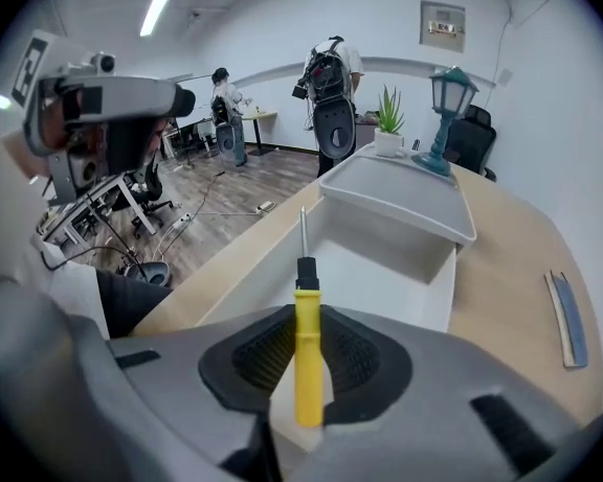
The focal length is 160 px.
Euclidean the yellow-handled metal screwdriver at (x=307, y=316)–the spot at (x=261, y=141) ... 3748 mm
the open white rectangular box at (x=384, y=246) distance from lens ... 195 mm
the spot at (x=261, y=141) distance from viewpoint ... 2991 mm
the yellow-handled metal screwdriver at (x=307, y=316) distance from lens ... 103 mm
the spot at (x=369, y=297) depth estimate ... 164 mm
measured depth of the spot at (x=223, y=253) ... 235 mm
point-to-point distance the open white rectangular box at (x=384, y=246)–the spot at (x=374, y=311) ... 87 mm
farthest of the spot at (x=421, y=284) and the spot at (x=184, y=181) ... the spot at (x=184, y=181)
